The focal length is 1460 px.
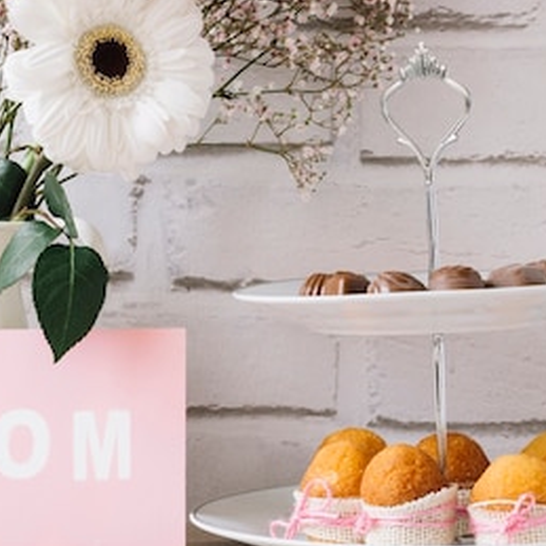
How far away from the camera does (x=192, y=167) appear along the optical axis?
1.18m

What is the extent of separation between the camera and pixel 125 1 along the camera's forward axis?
3.09 ft

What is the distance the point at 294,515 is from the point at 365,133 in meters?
0.34

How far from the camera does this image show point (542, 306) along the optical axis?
944 millimetres

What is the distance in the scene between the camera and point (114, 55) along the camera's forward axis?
3.11ft

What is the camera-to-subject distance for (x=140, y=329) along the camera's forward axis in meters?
1.01

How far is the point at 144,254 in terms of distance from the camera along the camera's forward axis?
118cm

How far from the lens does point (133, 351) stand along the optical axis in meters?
1.01

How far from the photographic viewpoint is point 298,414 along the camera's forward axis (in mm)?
1193

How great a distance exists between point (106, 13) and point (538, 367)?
1.55ft

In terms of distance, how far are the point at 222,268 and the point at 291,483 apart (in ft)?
0.59

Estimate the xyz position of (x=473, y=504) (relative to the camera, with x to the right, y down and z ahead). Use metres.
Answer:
(0.13, 0.15, 0.95)

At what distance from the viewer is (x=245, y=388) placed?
1192 mm

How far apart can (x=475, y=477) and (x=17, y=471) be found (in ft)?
1.01

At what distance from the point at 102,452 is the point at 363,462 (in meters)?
0.18

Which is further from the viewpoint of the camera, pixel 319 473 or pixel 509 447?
pixel 509 447

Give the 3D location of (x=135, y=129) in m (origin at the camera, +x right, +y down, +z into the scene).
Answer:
(-0.09, -0.09, 0.95)

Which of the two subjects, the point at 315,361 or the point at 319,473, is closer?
the point at 319,473

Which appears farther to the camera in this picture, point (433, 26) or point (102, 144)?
point (433, 26)

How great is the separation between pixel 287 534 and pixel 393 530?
0.09 metres

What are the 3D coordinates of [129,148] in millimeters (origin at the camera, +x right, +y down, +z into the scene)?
(-94, -81, 950)
